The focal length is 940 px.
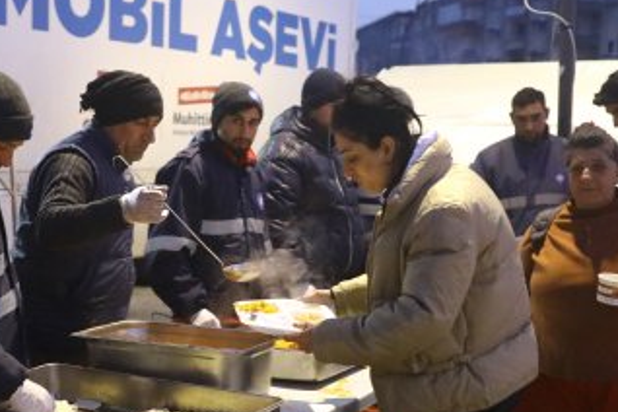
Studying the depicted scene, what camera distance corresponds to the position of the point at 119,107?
3354 millimetres

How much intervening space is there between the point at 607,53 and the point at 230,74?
48.0 metres

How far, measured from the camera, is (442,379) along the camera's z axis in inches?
104

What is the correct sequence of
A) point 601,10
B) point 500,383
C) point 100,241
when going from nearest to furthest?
point 500,383
point 100,241
point 601,10

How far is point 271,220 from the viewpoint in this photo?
484 cm

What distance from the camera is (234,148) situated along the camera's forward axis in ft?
13.6

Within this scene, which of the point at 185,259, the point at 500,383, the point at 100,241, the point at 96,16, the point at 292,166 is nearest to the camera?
the point at 500,383

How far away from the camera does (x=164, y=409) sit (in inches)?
103

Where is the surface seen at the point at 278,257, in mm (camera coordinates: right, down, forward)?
(-144, 242, 4427)

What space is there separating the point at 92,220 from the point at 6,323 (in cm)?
44

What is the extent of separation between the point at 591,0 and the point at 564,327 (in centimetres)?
5305

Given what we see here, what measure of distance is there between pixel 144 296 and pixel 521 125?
479 centimetres

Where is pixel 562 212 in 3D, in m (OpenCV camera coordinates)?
(0.99, 0.04, 3.95)

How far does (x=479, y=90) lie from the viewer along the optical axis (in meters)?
11.3

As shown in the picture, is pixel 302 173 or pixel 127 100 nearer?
pixel 127 100

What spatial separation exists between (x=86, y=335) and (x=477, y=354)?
1.19 metres

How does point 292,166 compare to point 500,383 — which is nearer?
point 500,383

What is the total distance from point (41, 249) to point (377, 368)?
48.6 inches

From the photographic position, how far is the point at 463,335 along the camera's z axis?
2670mm

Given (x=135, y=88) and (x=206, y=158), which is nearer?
(x=135, y=88)

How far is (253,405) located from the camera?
98.8 inches

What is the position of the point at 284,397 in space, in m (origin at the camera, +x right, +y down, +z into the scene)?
(-0.08, 0.61, 2.98)

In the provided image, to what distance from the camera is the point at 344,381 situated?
10.6ft
